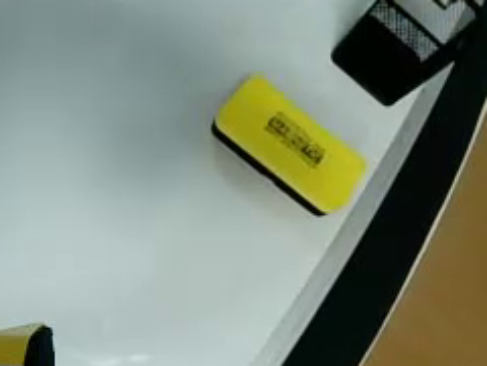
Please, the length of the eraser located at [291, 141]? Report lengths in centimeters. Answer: Around 11.4 cm
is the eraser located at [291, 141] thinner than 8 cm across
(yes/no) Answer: Yes
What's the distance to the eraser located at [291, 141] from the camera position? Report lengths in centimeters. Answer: Around 30.2 cm
